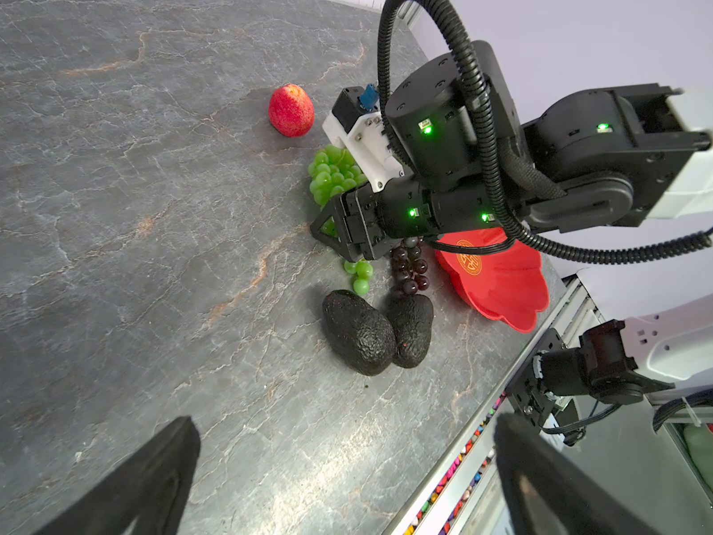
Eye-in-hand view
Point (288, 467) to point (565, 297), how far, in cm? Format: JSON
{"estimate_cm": 63.4}

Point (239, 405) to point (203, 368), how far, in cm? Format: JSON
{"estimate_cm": 4.3}

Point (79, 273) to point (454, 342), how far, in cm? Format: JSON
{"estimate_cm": 42.1}

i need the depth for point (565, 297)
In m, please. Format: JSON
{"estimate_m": 0.651}

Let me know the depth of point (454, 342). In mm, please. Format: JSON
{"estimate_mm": 427}

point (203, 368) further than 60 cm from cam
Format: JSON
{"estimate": false}

